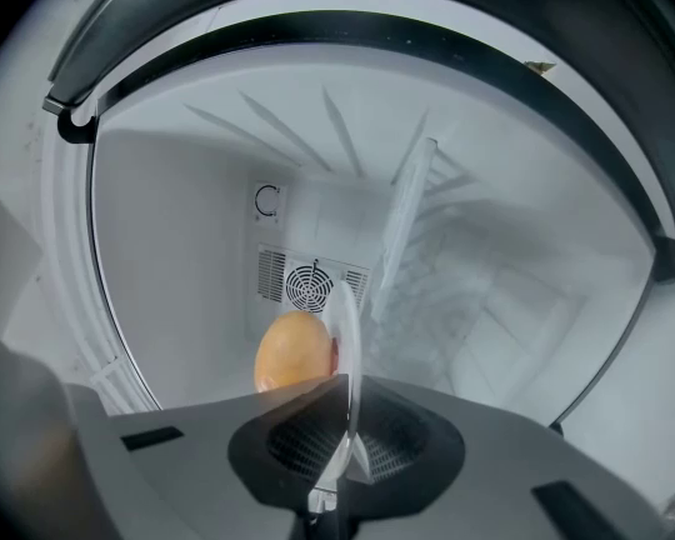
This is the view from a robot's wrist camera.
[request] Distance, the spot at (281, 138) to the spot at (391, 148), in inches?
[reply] 3.2 inches
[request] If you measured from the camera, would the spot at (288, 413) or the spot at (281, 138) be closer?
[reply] the spot at (288, 413)
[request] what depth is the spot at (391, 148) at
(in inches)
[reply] 3.9 inches
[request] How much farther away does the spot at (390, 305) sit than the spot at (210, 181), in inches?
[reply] 3.3 inches
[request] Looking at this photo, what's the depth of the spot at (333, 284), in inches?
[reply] 11.5 inches
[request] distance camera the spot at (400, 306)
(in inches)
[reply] 11.2 inches
